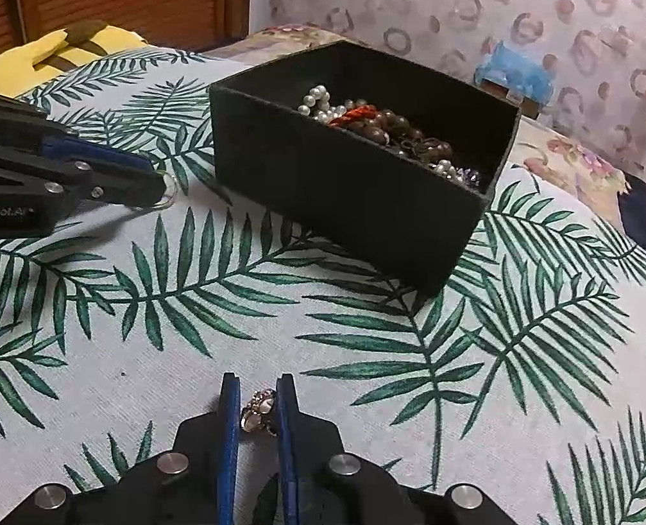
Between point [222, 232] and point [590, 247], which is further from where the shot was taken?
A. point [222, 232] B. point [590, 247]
B
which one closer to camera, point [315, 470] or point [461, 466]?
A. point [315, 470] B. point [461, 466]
A
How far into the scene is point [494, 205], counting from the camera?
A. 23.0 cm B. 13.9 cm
A
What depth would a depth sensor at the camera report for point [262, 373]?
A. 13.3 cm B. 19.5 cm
A
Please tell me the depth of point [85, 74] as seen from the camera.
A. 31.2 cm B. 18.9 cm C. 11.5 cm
A
